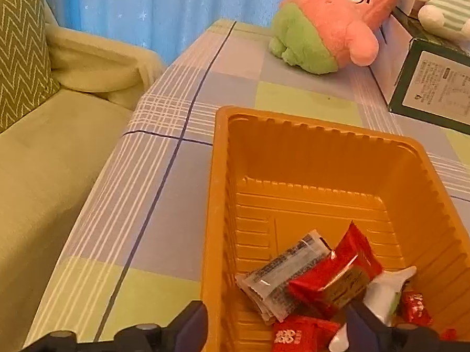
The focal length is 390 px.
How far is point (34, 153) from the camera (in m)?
0.82
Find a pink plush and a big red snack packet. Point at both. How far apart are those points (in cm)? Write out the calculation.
Pink plush: at (322, 28), depth ≈ 54.3 cm
Big red snack packet: at (345, 271), depth ≈ 27.7 cm
Difference across the image ≈ 32.3 cm
Depth difference = 54.3 - 27.7 = 26.6 cm
Total distance = √(difference across the image² + depth difference²) = √(32.3² + 26.6²) = 41.8 cm
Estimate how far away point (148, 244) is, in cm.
30.8
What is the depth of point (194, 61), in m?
0.55
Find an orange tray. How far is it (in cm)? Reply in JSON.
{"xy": [284, 176], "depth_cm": 39.2}
